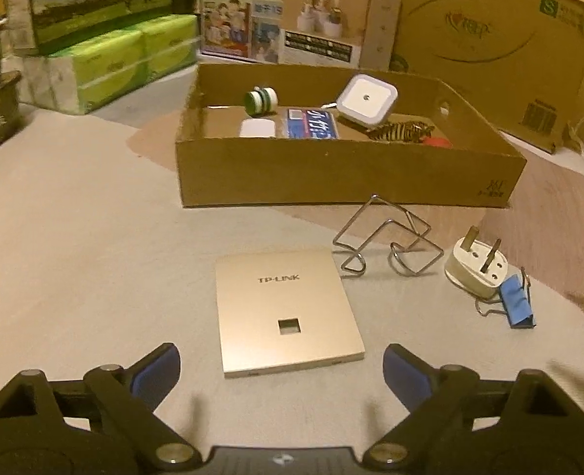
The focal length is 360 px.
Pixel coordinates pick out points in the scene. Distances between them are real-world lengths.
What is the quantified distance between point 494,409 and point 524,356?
19.0cm

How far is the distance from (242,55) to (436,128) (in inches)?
14.73

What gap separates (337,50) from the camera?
452 millimetres

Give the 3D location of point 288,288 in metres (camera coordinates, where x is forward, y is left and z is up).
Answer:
(0.239, 0.002, -0.034)

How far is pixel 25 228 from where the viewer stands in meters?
0.269

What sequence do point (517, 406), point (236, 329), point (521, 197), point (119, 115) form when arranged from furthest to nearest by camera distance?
1. point (119, 115)
2. point (521, 197)
3. point (236, 329)
4. point (517, 406)

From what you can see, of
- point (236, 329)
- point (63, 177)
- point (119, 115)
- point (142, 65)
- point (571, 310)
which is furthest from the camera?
point (142, 65)

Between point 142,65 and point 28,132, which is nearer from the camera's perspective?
point 28,132

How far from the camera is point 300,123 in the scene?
1.199ft

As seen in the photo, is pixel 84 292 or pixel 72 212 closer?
pixel 84 292

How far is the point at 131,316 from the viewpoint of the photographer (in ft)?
0.724

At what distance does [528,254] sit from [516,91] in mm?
326

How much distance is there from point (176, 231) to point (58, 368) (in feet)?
0.465

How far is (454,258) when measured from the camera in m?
0.265

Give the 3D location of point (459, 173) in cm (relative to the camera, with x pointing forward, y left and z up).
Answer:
(31.4, -15.7, 6.1)

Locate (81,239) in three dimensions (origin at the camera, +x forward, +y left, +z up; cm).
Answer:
(26.6, 17.4, 0.0)

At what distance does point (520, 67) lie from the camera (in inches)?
17.42

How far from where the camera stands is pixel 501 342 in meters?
0.231

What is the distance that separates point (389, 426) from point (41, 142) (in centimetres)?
48.8

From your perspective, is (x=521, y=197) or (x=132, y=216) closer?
(x=132, y=216)

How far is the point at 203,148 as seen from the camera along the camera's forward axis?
265mm

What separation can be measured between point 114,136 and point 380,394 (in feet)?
1.290

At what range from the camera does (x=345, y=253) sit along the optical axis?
0.282 metres
